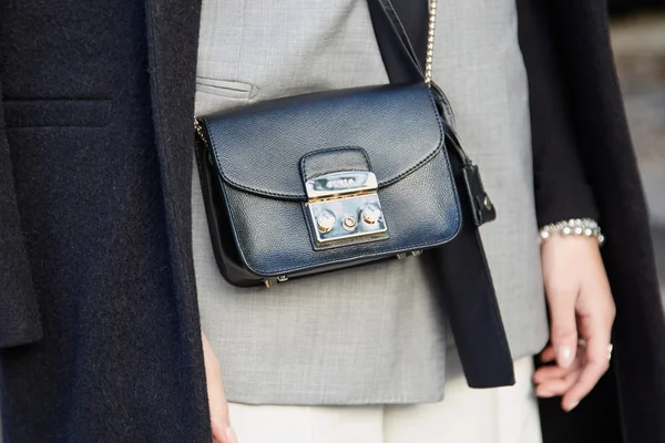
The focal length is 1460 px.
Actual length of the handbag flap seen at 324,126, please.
0.153m.

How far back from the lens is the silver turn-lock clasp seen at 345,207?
0.973m.

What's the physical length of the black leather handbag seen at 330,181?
0.176m.

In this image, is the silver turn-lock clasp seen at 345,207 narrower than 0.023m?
No.

